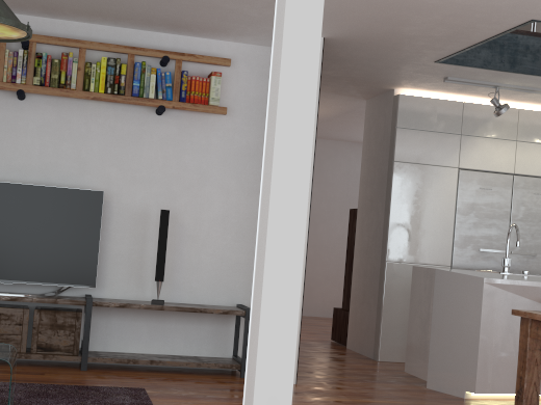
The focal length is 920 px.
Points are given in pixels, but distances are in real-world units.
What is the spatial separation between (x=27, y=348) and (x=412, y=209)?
3.66 m

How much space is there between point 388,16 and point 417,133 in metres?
2.65

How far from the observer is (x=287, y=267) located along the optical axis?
2.02 meters

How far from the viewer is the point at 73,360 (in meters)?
6.43

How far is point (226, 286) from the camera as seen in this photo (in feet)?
23.1

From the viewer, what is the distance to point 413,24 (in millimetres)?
6087

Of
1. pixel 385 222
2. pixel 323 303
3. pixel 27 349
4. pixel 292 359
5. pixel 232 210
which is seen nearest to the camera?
pixel 292 359

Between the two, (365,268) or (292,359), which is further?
(365,268)

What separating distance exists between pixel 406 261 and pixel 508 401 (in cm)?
208

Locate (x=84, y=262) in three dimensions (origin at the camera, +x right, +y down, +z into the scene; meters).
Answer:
(-1.33, 0.43, 6.61)

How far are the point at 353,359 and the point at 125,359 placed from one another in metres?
2.53

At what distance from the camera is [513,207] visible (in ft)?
28.4

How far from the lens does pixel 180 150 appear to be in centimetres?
698

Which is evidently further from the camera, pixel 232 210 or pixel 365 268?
pixel 365 268

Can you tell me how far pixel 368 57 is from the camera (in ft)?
23.8

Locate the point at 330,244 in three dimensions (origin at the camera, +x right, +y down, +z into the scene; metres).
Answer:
(0.85, 0.60, 13.02)

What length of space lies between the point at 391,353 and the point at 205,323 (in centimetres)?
214

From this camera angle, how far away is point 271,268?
6.59ft

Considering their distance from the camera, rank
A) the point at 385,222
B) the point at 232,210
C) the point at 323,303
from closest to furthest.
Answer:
1. the point at 232,210
2. the point at 385,222
3. the point at 323,303

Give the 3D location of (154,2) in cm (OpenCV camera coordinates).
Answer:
(-76, -131, 607)

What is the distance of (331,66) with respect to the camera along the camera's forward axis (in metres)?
7.75

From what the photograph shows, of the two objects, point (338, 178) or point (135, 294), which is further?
point (338, 178)

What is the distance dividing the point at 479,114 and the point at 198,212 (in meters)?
3.08
